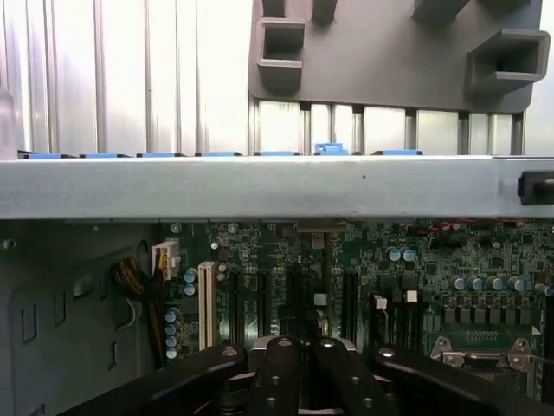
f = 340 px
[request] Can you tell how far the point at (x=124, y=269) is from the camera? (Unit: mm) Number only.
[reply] 183
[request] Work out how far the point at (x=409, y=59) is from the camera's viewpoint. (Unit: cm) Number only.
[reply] 24.7
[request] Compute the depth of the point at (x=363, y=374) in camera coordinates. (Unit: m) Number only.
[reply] 0.088
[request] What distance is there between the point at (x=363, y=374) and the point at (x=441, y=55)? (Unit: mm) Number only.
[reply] 243
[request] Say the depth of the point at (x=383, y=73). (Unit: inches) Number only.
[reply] 9.8
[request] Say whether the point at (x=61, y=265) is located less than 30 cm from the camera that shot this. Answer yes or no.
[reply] Yes
